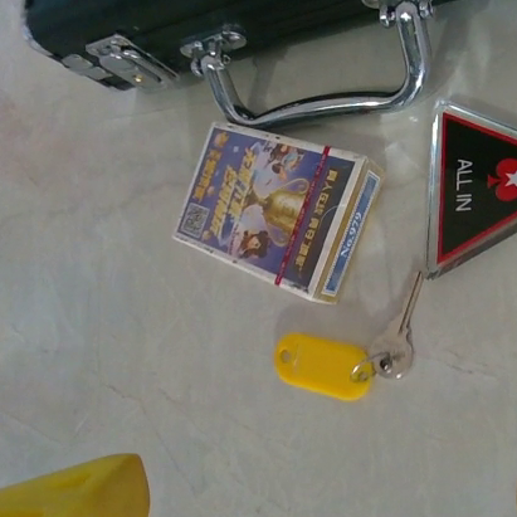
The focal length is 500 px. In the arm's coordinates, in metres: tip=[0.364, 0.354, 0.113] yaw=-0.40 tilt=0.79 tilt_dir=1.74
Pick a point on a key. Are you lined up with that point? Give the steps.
Key: pixel (393, 349)
Going straight down, the gripper lands at: (460, 435)
Offset right in the picture ≈ -0.024 m
Offset up in the picture ≈ 0.031 m
Picture right, in the arm's axes = (cos(yaw), sin(yaw)) = (cos(-0.40), sin(-0.40)) = (0.921, -0.389)
Picture up, in the arm's axes = (-sin(yaw), cos(yaw)) = (0.389, 0.921)
Move = offset right × picture right + offset up × picture up = -0.024 × (0.921, -0.389) + 0.031 × (0.389, 0.921) = (-0.010, 0.038) m
Goal = tip + move = (0.364, 0.354) + (-0.010, 0.038) = (0.354, 0.392) m
Distance to move = √((-0.010)² + 0.038²) = 0.039 m
Lined up (within 0.02 m)? 0.039 ≥ 0.02, so no
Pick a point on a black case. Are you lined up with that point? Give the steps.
Black case: pixel (66, 20)
Going straight down, the gripper lands at: (460, 435)
Offset right in the picture ≈ -0.151 m
Offset up in the picture ≈ 0.183 m
Picture right, in the arm's axes = (cos(yaw), sin(yaw)) = (cos(-0.40), sin(-0.40)) = (0.921, -0.389)
Picture up, in the arm's axes = (-sin(yaw), cos(yaw)) = (0.389, 0.921)
Move = offset right × picture right + offset up × picture up = -0.151 × (0.921, -0.389) + 0.183 × (0.389, 0.921) = (-0.068, 0.227) m
Goal = tip + move = (0.364, 0.354) + (-0.068, 0.227) = (0.296, 0.581) m
Distance to move = √((-0.068)² + 0.227²) = 0.237 m
Lined up (within 0.02 m)? 0.237 ≥ 0.02, so no
